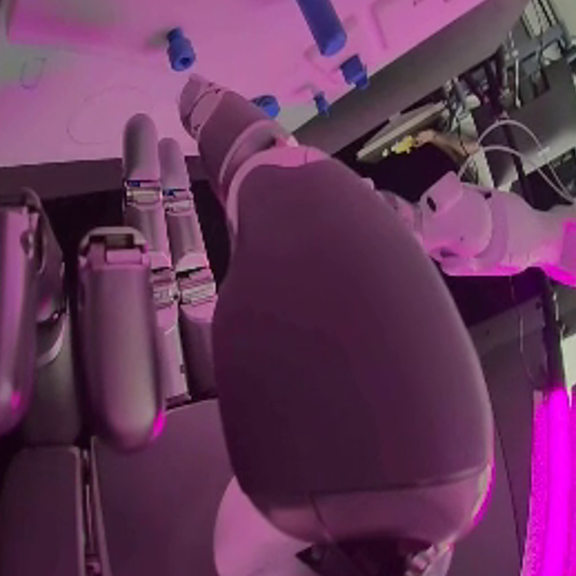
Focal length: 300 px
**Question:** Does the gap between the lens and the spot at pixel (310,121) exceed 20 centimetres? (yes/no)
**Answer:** Yes

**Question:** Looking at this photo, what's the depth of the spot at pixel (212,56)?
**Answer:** Looks like 17.1 centimetres.

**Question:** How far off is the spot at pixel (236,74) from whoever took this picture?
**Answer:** The camera is 20.6 centimetres from the spot at pixel (236,74).

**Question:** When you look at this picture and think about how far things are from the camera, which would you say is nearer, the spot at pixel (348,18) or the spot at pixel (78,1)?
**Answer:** The spot at pixel (78,1), I think.

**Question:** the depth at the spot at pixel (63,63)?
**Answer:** 10.5 centimetres from the camera.

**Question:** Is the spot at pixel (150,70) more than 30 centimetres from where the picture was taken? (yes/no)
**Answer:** No

